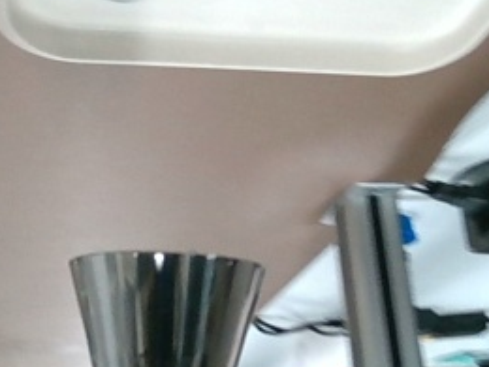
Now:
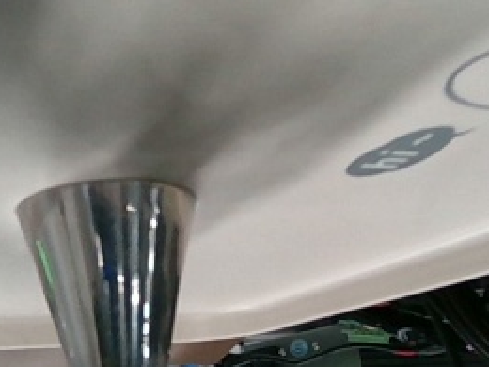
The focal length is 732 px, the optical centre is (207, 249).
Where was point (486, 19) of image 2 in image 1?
out of view
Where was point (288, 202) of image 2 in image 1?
out of view
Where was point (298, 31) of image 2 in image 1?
out of view
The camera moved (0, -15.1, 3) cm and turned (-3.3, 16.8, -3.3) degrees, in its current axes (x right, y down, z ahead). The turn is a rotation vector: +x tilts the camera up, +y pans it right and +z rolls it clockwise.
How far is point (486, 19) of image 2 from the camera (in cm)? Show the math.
Same point in image 1: out of view, so can't triangulate
Depth by eye ≈ 10.1 cm
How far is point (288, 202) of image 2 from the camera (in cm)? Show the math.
Same point in image 1: out of view, so can't triangulate
Depth by eye ≈ 18.0 cm
